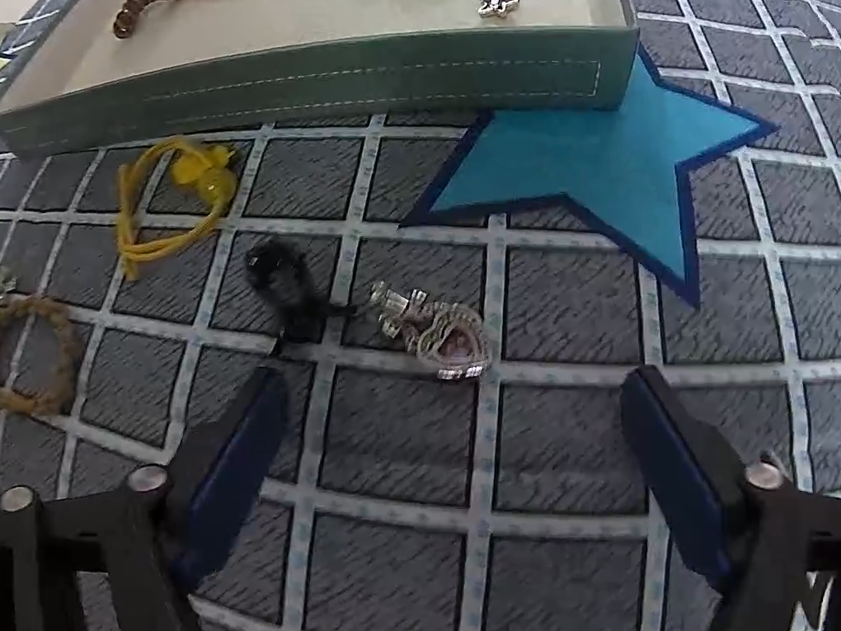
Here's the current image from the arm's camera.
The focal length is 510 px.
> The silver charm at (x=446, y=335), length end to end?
Roughly 38 mm.
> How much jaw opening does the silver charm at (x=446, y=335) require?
Roughly 17 mm.
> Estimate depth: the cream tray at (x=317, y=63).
Roughly 153 mm.
